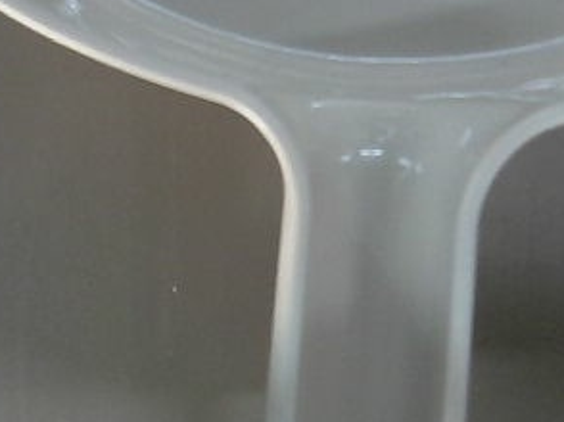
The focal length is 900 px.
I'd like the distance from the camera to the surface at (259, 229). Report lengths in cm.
21.0cm
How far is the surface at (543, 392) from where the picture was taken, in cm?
21.4cm
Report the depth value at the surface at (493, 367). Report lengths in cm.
21.3cm
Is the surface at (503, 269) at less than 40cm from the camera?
Yes
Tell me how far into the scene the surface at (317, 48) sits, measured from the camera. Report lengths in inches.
8.0in
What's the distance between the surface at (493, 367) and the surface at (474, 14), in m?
0.081m
